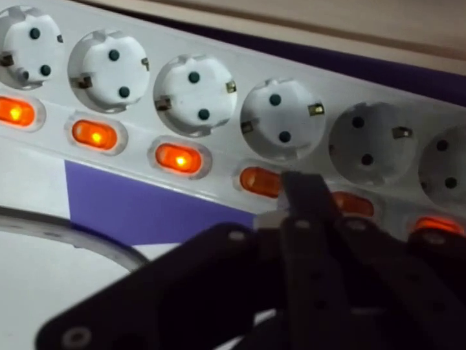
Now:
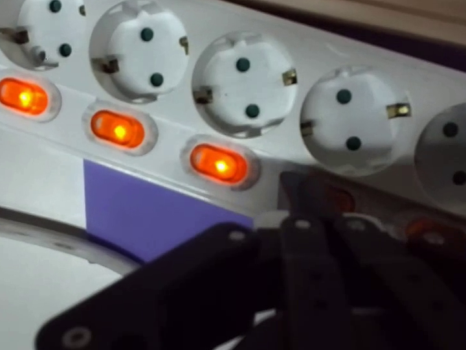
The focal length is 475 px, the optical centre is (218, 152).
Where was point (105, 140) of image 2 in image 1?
[85, 144]
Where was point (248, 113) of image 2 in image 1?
[200, 116]
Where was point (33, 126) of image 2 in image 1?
[22, 135]
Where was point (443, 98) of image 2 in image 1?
[346, 99]
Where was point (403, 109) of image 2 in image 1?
[318, 109]
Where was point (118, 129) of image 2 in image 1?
[95, 134]
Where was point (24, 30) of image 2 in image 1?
[9, 55]
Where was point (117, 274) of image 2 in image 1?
[99, 256]
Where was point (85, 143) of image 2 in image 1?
[68, 147]
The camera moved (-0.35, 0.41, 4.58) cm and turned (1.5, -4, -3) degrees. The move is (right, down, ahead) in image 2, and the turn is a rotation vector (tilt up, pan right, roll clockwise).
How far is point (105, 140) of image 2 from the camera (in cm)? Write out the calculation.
Match in image 1: (85, 144)
Lens distortion: small
Corrected for the turn = (85, 144) rotated by (-1.5, 4, 3) degrees = (120, 150)
Parallax in x = 120 - 105 = 15 px
Pixels from centre = 120 - 218 = -98 px
Depth = (focal length * move right - pixels from centre * move ahead) / parallax = (475 * (-0.35) - (-98) * 4.58) / 15 = (-166.25 - (-448.84)) / 15 = 282.59 / 15 = 18.8 cm
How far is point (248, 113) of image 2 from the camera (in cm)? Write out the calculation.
Match in image 1: (200, 116)
Lens distortion: small
Corrected for the turn = (200, 116) rotated by (-1.5, 4, 3) degrees = (235, 128)
Parallax in y = 128 - 113 = 15 px
Pixels from centre = 128 - 152 = -24 px
Depth = (focal length * move down - pixels from centre * move ahead) / parallax = (475 * 0.41 - (-24) * 4.58) / 15 = (194.75 - (-109.92)) / 15 = 304.67 / 15 = 20.3 cm
